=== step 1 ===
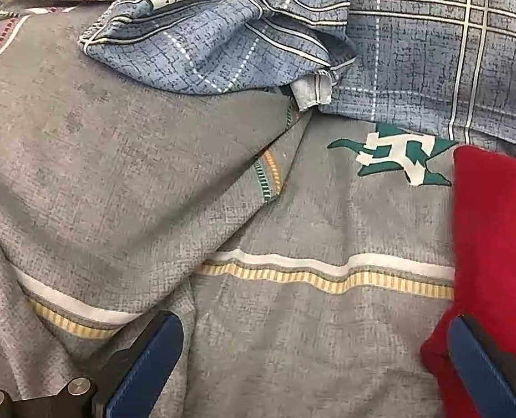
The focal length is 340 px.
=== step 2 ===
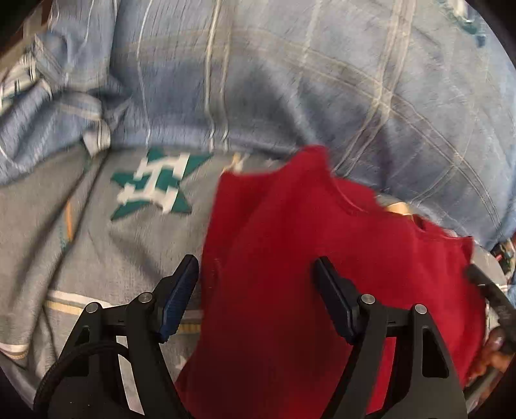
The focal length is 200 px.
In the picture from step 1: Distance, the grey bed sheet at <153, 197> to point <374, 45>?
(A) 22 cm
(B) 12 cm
A

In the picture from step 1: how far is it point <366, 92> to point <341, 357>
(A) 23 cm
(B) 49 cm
A

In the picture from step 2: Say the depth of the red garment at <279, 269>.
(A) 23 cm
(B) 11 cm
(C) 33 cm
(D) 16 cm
B

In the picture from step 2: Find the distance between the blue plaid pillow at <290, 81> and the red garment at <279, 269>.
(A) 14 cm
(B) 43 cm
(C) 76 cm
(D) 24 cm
A

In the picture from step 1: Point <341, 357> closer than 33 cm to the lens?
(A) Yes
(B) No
A

